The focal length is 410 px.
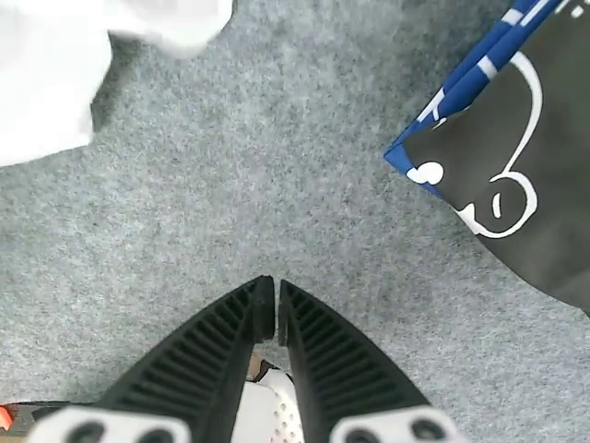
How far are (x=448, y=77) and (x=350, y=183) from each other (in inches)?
2.47

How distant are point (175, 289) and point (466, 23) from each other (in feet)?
0.64

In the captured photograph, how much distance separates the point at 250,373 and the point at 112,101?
0.17 metres

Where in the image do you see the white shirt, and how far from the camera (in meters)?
[46, 83], 0.184 meters

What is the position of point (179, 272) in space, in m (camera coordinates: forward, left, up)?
(0.231, 0.069, -0.028)

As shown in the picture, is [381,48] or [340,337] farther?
[381,48]

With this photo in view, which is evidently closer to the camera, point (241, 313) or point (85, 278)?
point (241, 313)

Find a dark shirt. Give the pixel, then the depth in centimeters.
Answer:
(525, 157), 16.2 centimeters

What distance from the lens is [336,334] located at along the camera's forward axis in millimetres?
106

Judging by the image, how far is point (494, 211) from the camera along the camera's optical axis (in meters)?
0.17

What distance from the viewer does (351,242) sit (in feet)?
0.72

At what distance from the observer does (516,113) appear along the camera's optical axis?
0.496ft

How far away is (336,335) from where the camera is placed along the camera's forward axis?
0.345ft

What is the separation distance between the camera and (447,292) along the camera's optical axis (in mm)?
231

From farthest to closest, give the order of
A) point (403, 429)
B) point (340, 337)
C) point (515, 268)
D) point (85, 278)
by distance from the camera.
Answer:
point (85, 278) → point (515, 268) → point (340, 337) → point (403, 429)

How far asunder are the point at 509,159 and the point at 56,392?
0.31 meters

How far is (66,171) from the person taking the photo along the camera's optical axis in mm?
205

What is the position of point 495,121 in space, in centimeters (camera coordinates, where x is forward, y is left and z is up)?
(15.4, -7.0, 3.7)

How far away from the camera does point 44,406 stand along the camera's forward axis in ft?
0.95
